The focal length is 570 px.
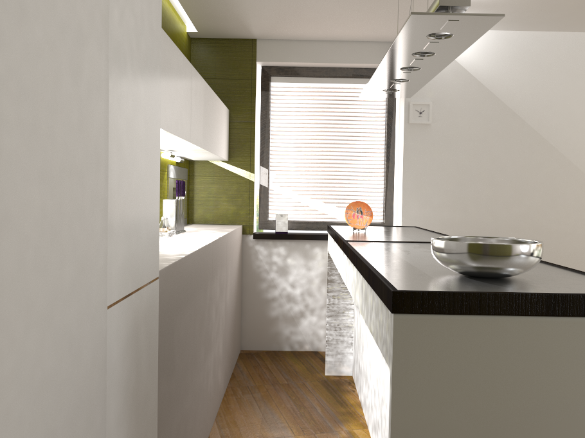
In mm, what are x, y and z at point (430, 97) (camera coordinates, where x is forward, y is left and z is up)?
(4730, -1151, 1016)

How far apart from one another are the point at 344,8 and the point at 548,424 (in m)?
3.29

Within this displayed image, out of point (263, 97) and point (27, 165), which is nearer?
point (27, 165)

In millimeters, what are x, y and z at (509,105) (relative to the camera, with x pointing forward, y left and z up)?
(4727, -1813, 953)

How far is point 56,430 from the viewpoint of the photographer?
113 centimetres

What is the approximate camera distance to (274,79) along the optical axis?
502cm

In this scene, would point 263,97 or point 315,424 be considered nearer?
point 315,424

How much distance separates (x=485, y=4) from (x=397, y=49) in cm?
208

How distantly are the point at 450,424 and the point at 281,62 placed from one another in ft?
13.1

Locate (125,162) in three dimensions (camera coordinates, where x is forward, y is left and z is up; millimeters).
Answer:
(1547, 451, 154)

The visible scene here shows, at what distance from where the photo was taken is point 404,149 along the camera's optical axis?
15.6ft

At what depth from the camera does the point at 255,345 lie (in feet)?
16.2

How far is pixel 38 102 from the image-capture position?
1022 mm

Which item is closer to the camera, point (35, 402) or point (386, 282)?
point (35, 402)

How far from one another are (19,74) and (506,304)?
111cm

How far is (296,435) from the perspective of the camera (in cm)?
321

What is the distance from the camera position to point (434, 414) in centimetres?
134

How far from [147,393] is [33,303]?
0.91 meters

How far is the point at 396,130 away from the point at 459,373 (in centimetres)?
399

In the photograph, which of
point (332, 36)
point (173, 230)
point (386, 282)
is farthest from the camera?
point (332, 36)

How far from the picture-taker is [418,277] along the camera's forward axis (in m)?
1.58

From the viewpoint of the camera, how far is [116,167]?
1467 mm

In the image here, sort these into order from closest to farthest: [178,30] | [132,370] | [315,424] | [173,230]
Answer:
[132,370]
[315,424]
[173,230]
[178,30]
